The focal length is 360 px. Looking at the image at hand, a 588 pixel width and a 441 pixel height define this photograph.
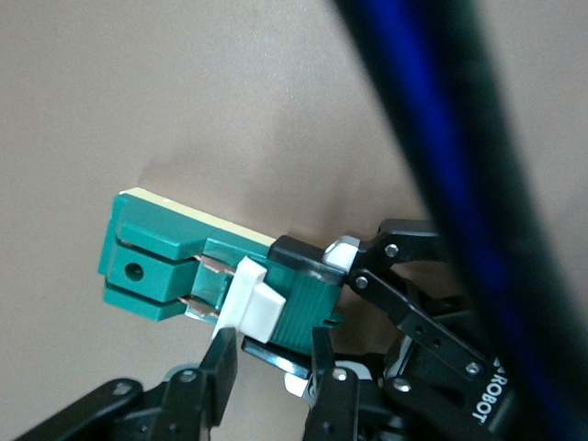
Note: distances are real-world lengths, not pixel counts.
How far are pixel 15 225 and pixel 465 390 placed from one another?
9.95 inches

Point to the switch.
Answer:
[155,258]

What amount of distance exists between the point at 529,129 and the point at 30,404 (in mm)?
339

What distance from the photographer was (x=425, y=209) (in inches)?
7.15

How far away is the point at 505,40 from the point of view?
0.529 feet

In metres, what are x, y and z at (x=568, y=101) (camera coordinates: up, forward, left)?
(0.056, 0.164, -0.127)

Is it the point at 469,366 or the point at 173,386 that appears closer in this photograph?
the point at 173,386

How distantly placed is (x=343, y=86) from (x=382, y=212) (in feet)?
0.216

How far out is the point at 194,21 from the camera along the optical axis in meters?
0.171

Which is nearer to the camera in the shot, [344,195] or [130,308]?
[130,308]

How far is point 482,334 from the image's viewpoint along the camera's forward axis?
0.152 m

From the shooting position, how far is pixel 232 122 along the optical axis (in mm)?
180

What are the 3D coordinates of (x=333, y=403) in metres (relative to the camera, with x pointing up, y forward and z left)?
(-0.051, 0.099, -0.010)

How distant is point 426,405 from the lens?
0.100 meters

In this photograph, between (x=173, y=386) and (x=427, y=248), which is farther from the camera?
(x=427, y=248)

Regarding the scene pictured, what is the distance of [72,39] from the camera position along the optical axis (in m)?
0.178

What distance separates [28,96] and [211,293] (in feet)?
0.472

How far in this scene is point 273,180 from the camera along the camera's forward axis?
0.186 metres
